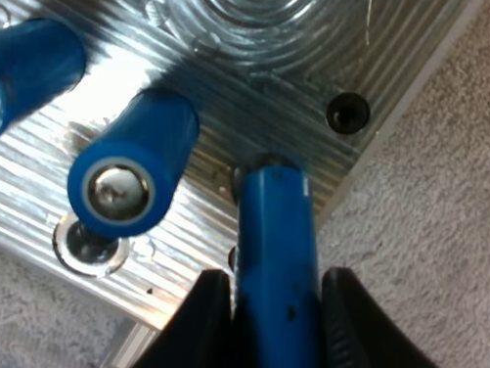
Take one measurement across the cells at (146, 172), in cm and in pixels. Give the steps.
Real size ≈ 1.8 cm
Endpoints: (104, 131), (172, 198)
Size in pixels = √((172 - 104)² + (198 - 131)²) = 95 px
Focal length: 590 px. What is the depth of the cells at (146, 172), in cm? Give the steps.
Depth = focal length × real size / size in pixels = 590 × 1.8 / 95 = 11.2 cm
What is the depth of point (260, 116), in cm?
14.6
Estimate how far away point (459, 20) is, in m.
0.140
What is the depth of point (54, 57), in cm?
12.4
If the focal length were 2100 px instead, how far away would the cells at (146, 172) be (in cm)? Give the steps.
Depth = focal length × real size / size in pixels = 2100 × 1.8 / 95 = 39.8 cm
